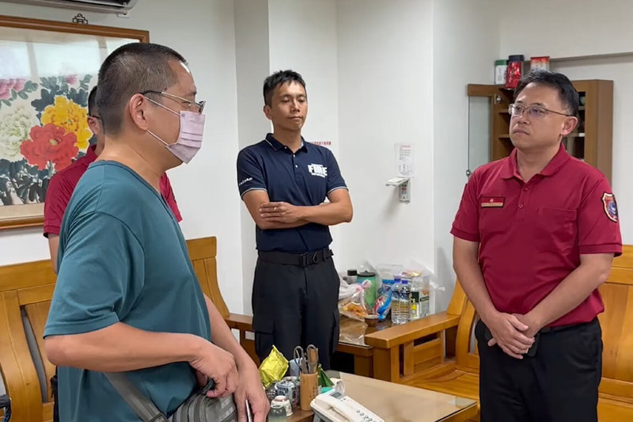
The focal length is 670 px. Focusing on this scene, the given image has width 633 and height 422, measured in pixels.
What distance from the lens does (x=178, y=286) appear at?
1.19m

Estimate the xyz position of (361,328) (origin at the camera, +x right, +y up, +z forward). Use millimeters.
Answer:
(226, -586, 3354)

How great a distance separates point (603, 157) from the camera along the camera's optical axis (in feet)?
11.7

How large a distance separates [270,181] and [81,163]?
82 cm

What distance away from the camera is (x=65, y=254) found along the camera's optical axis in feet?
3.64

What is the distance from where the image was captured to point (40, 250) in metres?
2.94

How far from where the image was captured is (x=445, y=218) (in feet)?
11.9

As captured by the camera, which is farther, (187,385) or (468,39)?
(468,39)

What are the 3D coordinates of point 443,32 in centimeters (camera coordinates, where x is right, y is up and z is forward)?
(67, 94, 354)

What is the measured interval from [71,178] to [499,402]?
153 centimetres

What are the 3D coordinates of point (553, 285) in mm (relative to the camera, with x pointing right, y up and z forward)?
(703, -221, 2002)

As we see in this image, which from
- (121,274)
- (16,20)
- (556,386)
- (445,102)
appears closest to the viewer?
(121,274)

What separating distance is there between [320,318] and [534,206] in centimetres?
106

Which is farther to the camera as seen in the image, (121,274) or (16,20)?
(16,20)

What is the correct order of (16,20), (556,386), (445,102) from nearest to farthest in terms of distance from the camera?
(556,386)
(16,20)
(445,102)

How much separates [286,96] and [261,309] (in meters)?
0.88

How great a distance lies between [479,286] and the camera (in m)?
2.16

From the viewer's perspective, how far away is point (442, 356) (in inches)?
131

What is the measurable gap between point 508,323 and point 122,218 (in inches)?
51.3

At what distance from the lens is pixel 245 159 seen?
2803mm

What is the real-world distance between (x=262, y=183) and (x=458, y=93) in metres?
1.43

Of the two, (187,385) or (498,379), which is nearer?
(187,385)

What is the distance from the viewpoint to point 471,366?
10.7ft
